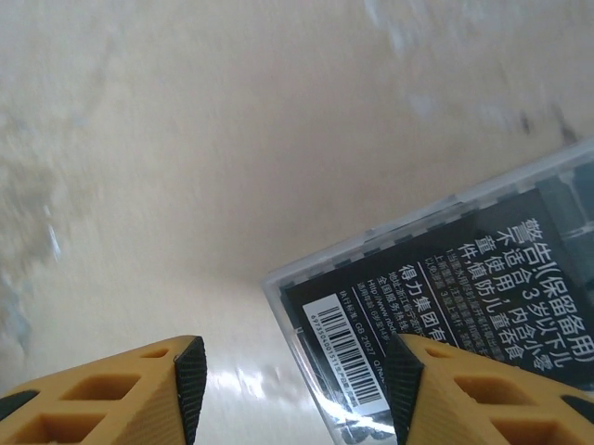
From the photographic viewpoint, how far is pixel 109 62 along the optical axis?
11.7cm

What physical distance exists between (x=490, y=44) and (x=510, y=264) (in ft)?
0.175

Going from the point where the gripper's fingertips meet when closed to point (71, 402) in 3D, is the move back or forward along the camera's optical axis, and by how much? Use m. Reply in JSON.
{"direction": "back", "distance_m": 0.033}

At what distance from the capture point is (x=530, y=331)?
0.285 feet

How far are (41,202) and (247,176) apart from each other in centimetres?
8.3

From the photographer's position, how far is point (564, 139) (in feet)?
0.277

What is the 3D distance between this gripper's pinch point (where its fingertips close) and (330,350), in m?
0.012

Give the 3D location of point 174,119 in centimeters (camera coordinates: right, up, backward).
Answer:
(-3.8, 3.2, -11.2)

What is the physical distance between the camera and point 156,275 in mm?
122

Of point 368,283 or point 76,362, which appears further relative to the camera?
point 76,362

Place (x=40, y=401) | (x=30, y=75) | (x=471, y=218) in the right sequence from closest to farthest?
(x=40, y=401) → (x=471, y=218) → (x=30, y=75)

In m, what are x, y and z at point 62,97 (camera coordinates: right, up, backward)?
(-0.081, 0.043, -0.123)

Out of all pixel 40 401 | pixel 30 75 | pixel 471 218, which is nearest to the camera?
pixel 40 401

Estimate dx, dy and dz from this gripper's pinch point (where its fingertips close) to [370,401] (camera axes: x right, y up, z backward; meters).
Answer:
(0.019, -0.015, -0.007)

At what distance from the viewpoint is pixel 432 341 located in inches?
3.37

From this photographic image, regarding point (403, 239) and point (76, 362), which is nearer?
point (403, 239)

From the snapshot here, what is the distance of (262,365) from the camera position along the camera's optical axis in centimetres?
11.4

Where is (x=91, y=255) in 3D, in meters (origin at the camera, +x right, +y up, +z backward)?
(-0.074, -0.012, -0.129)

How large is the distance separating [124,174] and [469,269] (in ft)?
0.355

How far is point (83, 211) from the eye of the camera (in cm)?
12.7

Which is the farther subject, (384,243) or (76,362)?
(76,362)

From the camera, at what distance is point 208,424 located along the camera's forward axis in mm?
123

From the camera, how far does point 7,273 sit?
0.142m

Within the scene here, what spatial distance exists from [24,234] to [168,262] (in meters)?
0.064

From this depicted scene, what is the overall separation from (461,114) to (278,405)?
10.0 cm

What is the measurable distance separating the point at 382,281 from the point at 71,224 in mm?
111

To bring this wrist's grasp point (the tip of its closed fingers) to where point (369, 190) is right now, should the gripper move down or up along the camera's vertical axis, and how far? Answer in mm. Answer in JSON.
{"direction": "up", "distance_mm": 44}
